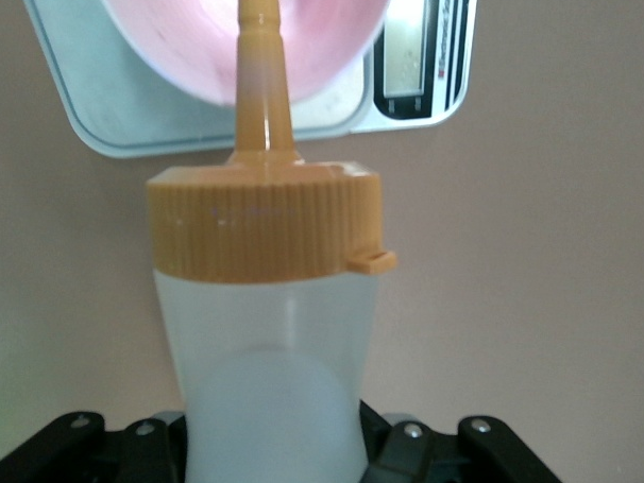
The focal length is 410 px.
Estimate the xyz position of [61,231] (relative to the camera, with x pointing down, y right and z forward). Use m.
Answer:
(-0.006, -0.167, 0.261)

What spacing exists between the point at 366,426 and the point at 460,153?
193 mm

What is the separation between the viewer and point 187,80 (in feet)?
0.371

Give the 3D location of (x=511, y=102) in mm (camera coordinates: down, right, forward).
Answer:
(-83, 113, 244)

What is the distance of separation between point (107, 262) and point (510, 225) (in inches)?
10.95

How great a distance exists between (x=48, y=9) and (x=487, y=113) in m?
0.229

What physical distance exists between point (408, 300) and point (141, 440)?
23.8 centimetres

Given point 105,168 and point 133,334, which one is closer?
point 105,168

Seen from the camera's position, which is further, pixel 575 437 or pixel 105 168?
pixel 575 437

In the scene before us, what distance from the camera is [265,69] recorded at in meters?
0.097

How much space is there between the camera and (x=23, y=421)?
34.5cm

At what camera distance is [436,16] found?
20.0 centimetres

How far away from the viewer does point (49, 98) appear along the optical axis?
221mm

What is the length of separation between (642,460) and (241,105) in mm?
594

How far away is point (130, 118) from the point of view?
198 millimetres

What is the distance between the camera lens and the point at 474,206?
27.8 cm

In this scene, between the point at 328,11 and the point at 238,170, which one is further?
the point at 328,11

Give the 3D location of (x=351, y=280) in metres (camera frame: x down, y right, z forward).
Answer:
(0.010, 0.007, 0.103)

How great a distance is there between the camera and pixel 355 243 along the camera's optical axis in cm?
11.4

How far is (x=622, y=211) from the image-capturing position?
0.953 ft

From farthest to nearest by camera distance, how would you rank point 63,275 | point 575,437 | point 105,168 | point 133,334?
point 575,437 → point 133,334 → point 63,275 → point 105,168

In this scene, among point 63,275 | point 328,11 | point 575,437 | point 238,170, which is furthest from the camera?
point 575,437

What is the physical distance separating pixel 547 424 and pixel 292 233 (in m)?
0.442
